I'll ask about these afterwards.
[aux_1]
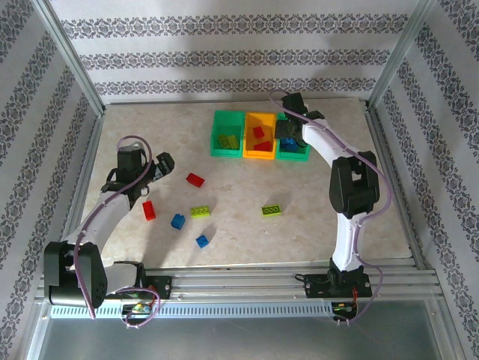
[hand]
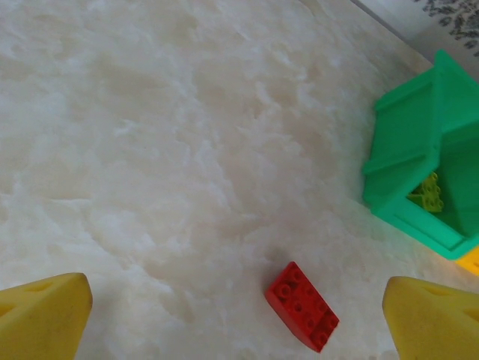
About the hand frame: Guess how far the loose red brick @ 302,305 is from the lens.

Approximately 22.0 centimetres.

